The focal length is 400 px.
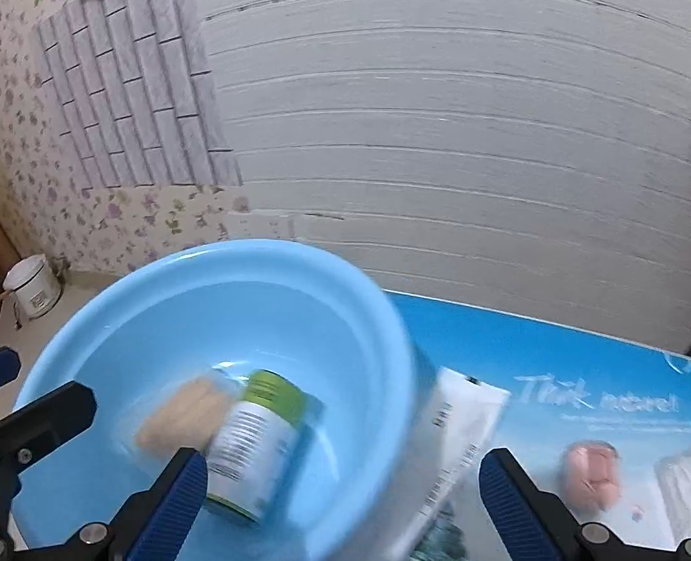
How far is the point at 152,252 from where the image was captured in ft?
3.89

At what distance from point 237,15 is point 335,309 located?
0.68m

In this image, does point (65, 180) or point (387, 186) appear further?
point (65, 180)

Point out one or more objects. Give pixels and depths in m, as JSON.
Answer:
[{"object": "blue picture table", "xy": [600, 417], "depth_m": 0.244}, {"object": "white packet", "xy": [445, 456], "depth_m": 0.227}]

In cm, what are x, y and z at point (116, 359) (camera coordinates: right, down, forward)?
(-18.0, 5.7, 26.9)

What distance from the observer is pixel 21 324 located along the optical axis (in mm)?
1415

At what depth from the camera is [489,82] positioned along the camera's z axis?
0.57m

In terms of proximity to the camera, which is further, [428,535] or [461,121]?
[461,121]

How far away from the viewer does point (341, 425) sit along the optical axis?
252 millimetres

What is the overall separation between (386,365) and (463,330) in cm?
15.9

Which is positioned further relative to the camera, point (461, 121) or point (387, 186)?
point (387, 186)

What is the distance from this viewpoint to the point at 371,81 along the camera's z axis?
64.5 cm

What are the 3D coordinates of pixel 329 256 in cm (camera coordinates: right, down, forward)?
(-1.0, -1.6, 26.4)

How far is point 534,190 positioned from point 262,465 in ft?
2.20

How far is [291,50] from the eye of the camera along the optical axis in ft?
2.12

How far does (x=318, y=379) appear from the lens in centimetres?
27.7

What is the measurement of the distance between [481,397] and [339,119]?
60.9 centimetres

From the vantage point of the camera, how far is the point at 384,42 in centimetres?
58.8
